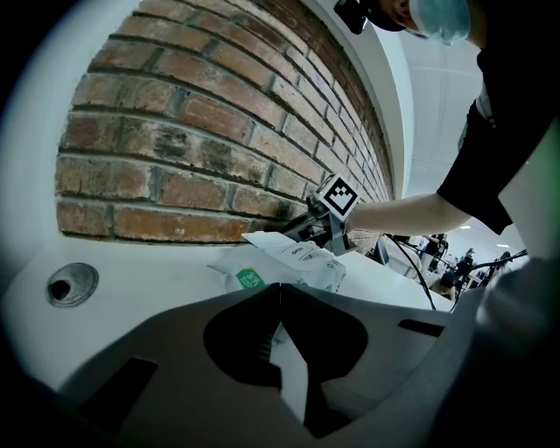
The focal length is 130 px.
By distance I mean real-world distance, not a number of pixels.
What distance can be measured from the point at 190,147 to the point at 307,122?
260mm

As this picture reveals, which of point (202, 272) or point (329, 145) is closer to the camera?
point (202, 272)

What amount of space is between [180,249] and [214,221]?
0.241 feet

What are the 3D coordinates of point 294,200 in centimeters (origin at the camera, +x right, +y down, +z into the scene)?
(3.5, -5.5, 32.8)

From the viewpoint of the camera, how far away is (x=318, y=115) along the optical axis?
281 mm

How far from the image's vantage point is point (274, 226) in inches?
12.26

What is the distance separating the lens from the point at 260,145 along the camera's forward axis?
0.22 m

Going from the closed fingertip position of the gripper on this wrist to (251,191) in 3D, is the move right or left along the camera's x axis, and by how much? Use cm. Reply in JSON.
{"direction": "left", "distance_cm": 6.3}

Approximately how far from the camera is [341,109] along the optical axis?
1.080 ft

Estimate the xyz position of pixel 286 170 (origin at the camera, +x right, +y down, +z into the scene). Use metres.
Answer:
(0.013, -0.116, 0.280)

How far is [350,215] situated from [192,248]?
0.30 m

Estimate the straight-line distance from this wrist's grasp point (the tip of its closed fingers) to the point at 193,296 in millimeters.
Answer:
114

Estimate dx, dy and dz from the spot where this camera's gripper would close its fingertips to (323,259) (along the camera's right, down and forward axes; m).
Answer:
(0.049, -0.004, 0.059)

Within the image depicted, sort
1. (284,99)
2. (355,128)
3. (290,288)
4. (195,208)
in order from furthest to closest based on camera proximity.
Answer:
(355,128) → (284,99) → (195,208) → (290,288)

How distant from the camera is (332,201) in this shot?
0.730 feet

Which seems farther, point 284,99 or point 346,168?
point 346,168

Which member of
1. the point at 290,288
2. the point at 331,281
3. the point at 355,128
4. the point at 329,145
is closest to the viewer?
the point at 290,288

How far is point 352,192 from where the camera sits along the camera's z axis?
22.3 cm

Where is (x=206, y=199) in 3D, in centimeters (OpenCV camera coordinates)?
(-12.0, -3.6, 19.6)

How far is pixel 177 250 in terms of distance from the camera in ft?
0.58

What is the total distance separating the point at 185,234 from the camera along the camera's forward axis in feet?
0.62

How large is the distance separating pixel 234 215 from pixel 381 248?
3.266 ft

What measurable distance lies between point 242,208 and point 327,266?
177 mm

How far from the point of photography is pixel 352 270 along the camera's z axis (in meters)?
0.34

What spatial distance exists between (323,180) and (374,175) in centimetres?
59.4

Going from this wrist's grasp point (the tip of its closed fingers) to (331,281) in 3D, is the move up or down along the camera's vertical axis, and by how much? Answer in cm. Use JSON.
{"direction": "down", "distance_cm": 2.3}

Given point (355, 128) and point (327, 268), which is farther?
point (355, 128)
